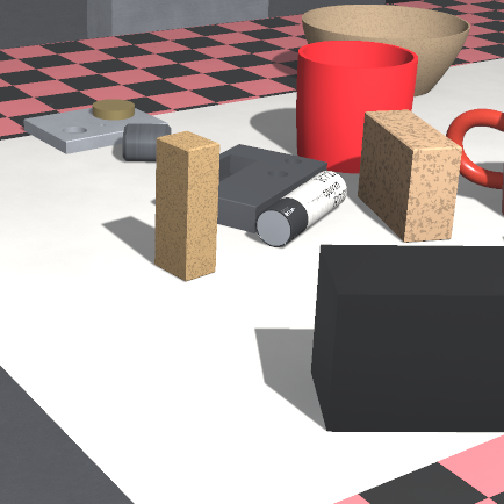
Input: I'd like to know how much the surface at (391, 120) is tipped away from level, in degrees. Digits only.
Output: 0
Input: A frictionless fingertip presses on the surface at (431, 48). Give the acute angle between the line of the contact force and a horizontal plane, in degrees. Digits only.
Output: 15
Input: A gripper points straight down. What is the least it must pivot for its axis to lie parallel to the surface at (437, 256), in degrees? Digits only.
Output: 90
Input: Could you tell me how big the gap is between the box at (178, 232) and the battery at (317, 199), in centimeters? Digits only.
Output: 4.1
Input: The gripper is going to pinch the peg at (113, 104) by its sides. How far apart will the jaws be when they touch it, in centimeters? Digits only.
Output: 2.8
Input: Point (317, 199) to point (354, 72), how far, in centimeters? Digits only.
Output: 10.3
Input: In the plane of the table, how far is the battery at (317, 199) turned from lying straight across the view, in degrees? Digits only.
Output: 62
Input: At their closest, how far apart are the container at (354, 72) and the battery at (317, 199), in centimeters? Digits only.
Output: 5.5
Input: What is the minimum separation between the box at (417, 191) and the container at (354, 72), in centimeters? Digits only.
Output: 3.5
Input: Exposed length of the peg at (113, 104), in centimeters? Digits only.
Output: 0.6
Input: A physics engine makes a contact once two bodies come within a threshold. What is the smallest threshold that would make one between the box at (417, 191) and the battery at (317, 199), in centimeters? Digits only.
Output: 1.4
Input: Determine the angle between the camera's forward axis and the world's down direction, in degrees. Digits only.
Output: 66
